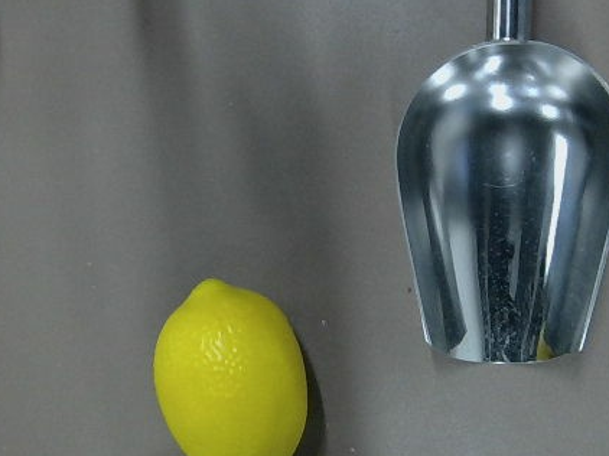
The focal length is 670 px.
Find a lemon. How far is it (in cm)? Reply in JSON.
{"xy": [228, 364], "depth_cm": 27.5}
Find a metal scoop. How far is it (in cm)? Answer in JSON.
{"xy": [511, 140], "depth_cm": 28.3}
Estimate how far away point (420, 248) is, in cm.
30.3
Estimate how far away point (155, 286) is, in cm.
34.3
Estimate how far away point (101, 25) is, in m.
0.348
